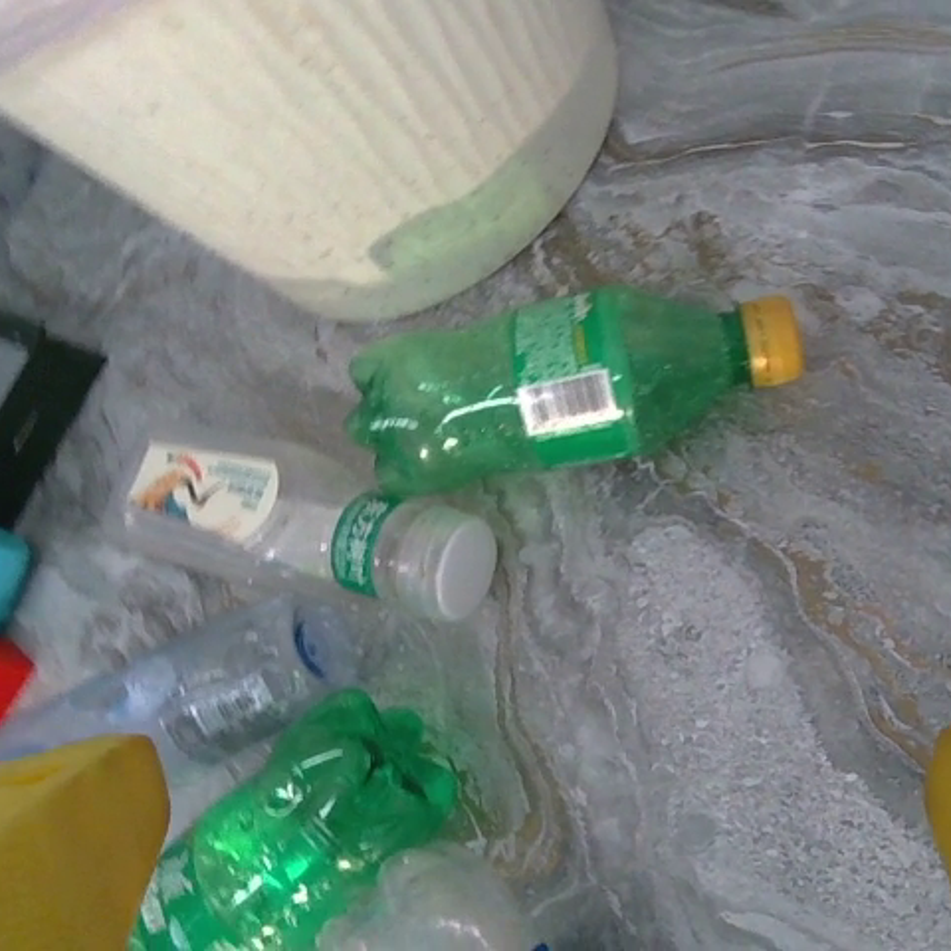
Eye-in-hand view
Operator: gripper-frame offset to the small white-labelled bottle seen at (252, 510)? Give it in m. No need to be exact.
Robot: Left: 0.11 meters, then down: 0.06 meters, then forward: 0.19 meters.
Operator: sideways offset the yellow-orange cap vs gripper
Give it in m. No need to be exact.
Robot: Right: 0.08 meters.
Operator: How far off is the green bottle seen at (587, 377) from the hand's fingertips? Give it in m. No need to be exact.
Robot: 0.17 meters.
